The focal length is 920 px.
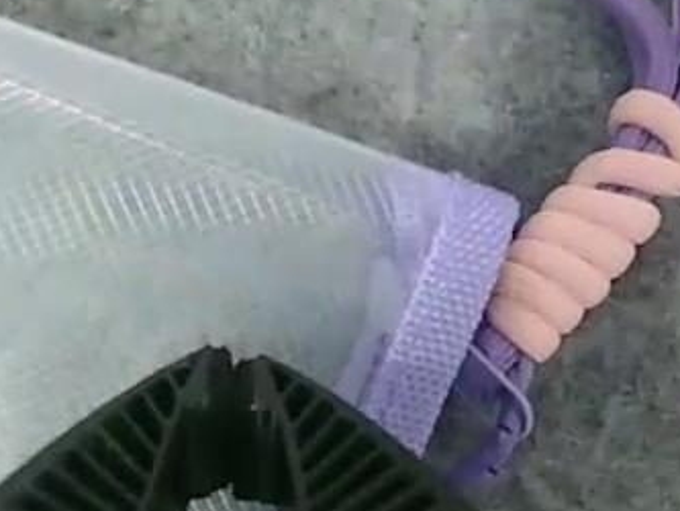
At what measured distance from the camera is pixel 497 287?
13.3cm

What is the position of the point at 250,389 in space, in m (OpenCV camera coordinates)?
(-0.012, 0.018, 0.121)

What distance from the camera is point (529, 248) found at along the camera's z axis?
135 millimetres

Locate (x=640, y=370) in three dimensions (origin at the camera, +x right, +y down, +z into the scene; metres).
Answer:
(0.046, 0.018, 0.146)

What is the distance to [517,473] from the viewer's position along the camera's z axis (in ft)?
0.464

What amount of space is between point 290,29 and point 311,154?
2.3 centimetres

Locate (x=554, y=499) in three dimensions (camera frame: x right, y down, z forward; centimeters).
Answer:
(3.2, 3.7, 14.1)

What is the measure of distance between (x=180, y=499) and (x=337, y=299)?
38mm

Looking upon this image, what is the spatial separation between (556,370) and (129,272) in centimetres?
6.7

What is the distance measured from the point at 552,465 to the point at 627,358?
2.0 centimetres

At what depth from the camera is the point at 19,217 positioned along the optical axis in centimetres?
13.2

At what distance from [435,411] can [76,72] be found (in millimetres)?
71

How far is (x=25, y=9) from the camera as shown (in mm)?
140

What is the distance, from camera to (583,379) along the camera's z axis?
144 millimetres

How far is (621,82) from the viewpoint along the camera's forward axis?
151 mm

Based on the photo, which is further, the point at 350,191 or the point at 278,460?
the point at 350,191

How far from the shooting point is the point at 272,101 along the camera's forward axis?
0.143 meters

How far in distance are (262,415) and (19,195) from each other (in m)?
0.050

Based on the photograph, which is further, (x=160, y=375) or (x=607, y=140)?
(x=607, y=140)

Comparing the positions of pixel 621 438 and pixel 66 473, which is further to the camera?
pixel 621 438

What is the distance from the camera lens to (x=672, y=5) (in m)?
0.153
